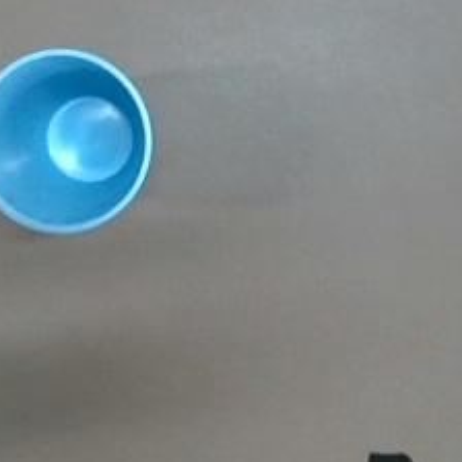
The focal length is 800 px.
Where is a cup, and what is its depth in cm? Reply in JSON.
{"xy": [60, 124], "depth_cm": 44.5}
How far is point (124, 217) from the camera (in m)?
0.44
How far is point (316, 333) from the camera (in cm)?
44.7
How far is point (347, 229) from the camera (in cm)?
44.4
